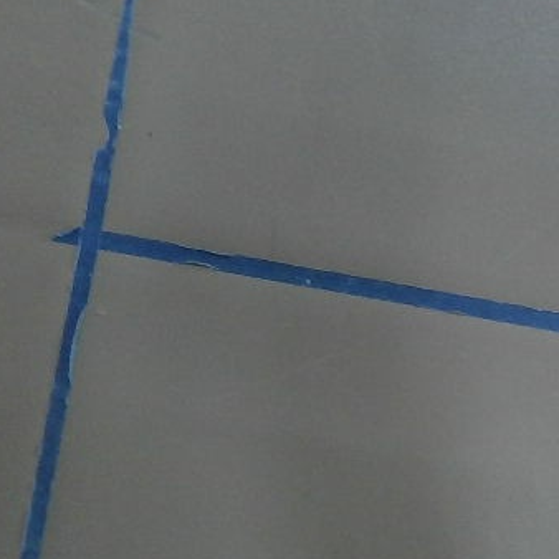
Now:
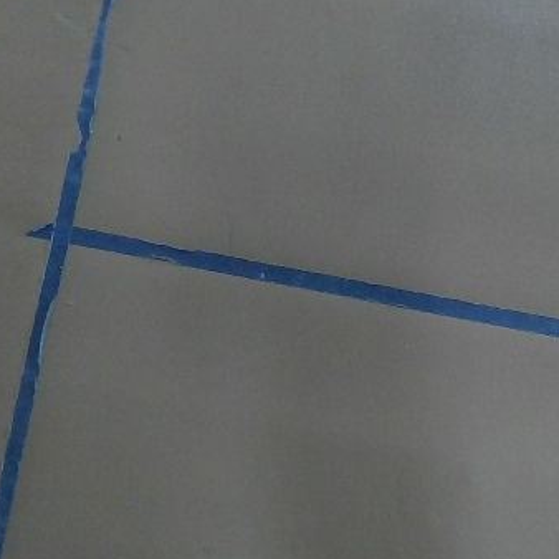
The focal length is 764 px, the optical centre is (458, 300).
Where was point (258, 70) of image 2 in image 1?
[299, 57]
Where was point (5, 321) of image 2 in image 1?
[32, 333]
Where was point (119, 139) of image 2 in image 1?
[150, 135]
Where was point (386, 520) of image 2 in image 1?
[444, 539]
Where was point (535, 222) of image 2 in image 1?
out of view
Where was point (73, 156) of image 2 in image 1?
[100, 154]
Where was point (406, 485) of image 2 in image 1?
[464, 503]
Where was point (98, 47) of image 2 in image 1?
[123, 33]
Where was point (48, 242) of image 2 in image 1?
[76, 248]
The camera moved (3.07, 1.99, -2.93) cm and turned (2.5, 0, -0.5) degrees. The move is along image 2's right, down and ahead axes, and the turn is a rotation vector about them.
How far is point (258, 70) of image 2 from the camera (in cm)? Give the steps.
Same point in image 1: (299, 57)
Lens distortion: small
Without the rotation = (299, 57) rotated by (-2.5, 0, 0.5) degrees = (303, 92)
Disparity in x = 303 - 258 = 45 px
Pixels from centre = 303 - 458 = -155 px
Depth = (focal length * move right - pixels from centre * move ahead) / disparity = (764 * 3.07 - (-155) * (-2.93)) / 45 = (2345.48 - 454.15) / 45 = 1891.33 / 45 = 42.0 cm
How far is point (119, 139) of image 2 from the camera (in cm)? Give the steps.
Same point in image 1: (150, 135)
Lens distortion: small
Without the rotation = (150, 135) rotated by (-2.5, 0, 0.5) degrees = (154, 167)
Disparity in x = 154 - 119 = 35 px
Pixels from centre = 154 - 458 = -304 px
Depth = (focal length * move right - pixels from centre * move ahead) / disparity = (764 * 3.07 - (-304) * (-2.93)) / 35 = (2345.48 - 890.72) / 35 = 1454.76 / 35 = 41.6 cm
